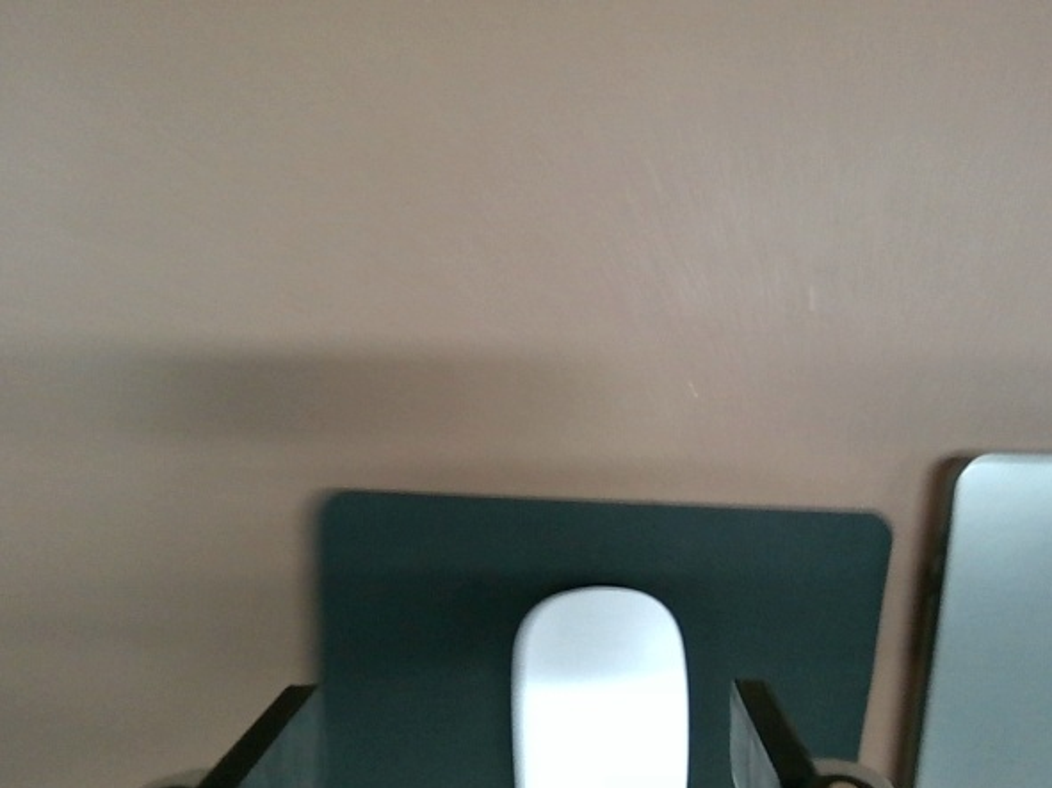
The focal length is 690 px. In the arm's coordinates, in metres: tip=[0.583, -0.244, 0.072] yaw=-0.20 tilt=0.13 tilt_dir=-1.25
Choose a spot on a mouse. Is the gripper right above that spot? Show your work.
Mouse: at (602, 712)
Spot straight below the gripper: (531, 566)
Offset right in the image: about 0.024 m
Offset up in the image: about -0.052 m
Image right, in the arm's axes = (cos(yaw), sin(yaw)) = (cos(-0.20), sin(-0.20)) = (0.980, -0.199)
Image up, in the arm's axes = (-sin(yaw), cos(yaw)) = (0.199, 0.980)
Move = offset right * image right + offset up * image up = 0.024 * (0.980, -0.199) + (-0.052) * (0.199, 0.980) = (0.013, -0.056) m
New position = tip + move = (0.583, -0.244) + (0.013, -0.056) = (0.596, -0.300) m
Distance to move = sqrt(0.013^2 + (-0.056)^2) = 0.057 m
Lined up (within 0.02 m)? 0.057 >= 0.02, so no
